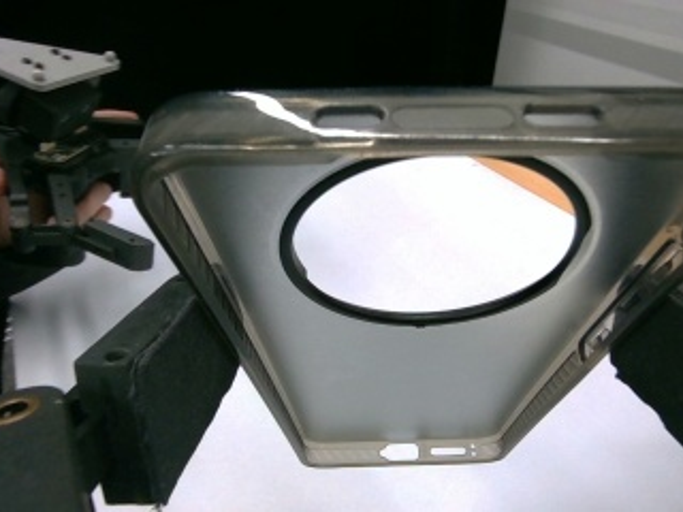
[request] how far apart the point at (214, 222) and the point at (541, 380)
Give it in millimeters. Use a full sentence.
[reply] Taking depth into account, the point at (214, 222) and the point at (541, 380) are 82 millimetres apart.
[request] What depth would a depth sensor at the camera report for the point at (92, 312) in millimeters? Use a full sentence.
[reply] From the viewpoint of this photo, the point at (92, 312) is 415 millimetres away.
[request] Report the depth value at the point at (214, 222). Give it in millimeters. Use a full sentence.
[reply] The point at (214, 222) sits 63 millimetres from the camera.
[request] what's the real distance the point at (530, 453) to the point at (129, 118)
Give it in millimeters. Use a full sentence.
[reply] Measured in 3D, the distance from the point at (530, 453) to the point at (129, 118) is 363 millimetres.
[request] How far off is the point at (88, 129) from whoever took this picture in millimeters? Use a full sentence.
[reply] The camera sees the point at (88, 129) at a depth of 325 millimetres.
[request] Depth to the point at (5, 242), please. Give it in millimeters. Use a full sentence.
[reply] The estimated depth of the point at (5, 242) from the camera is 326 millimetres.
